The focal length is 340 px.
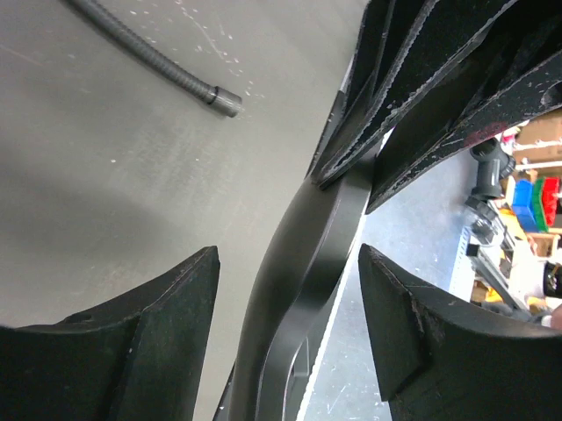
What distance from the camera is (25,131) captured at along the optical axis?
0.23 meters

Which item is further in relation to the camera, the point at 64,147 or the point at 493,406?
the point at 64,147

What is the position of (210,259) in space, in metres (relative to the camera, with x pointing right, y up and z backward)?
(-0.029, -0.018, -0.132)

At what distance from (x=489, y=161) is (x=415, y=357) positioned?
0.86 metres

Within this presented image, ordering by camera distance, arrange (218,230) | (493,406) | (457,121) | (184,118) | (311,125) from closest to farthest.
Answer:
(493,406)
(457,121)
(184,118)
(218,230)
(311,125)

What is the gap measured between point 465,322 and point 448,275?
27.99 inches

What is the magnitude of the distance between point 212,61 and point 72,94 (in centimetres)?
13.0

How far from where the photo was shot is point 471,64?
4.41 inches

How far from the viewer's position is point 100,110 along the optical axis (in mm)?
259

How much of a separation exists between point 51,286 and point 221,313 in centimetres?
14.9

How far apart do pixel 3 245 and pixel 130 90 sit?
5.63 inches

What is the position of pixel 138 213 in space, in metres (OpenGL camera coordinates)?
(-0.121, -0.002, -0.280)

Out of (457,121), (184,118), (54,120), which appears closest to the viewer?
(457,121)

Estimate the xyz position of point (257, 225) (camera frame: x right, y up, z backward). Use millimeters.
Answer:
(-30, -16, -367)

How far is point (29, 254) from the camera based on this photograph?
23.0 cm

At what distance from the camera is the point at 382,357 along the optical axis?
0.365 feet

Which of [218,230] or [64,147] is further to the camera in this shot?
[218,230]

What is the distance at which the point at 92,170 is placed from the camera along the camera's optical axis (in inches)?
10.08

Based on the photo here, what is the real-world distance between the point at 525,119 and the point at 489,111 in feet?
0.04

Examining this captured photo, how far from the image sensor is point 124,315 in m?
0.08

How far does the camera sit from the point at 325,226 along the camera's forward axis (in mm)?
123

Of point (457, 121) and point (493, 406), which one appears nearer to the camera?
point (493, 406)

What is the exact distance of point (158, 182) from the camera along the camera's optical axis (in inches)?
11.47
